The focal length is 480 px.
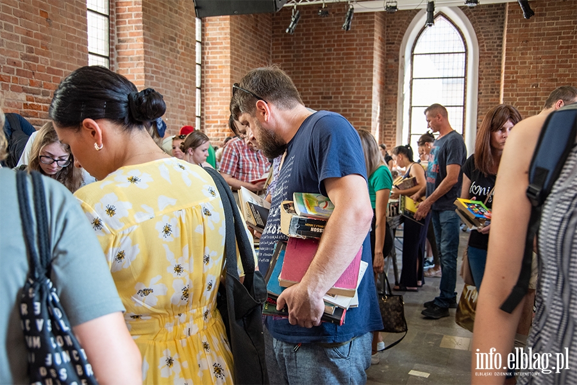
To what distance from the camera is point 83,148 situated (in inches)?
51.3

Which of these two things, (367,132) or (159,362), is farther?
(367,132)

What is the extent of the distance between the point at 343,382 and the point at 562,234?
3.13 feet

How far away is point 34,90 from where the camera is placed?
5152 millimetres

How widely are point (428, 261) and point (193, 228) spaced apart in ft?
19.4

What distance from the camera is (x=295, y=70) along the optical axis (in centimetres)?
1060

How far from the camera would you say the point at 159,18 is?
7.02 metres

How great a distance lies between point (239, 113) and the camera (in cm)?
184

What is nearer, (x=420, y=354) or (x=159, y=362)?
(x=159, y=362)

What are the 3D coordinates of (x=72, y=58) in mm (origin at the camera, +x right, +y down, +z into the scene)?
(-2587, -1598, 5684)

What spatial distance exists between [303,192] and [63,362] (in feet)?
3.42

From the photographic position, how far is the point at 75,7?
18.7 ft

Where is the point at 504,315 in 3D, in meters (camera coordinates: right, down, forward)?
(0.44, 0.25, 0.97)

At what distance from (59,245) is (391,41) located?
1226 centimetres

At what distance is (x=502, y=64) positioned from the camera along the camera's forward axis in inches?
416

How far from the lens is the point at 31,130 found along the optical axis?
4625 mm

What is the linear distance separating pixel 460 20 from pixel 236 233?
12193 millimetres

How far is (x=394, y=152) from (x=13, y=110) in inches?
212

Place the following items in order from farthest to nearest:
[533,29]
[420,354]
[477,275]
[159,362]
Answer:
1. [533,29]
2. [420,354]
3. [477,275]
4. [159,362]

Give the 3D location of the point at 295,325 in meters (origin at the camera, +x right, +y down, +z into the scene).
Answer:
(0.02, 0.43, 1.56)

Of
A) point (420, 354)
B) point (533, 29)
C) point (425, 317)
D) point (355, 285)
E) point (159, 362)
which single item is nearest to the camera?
point (159, 362)

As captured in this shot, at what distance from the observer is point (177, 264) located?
125 cm

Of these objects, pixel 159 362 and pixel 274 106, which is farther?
pixel 274 106
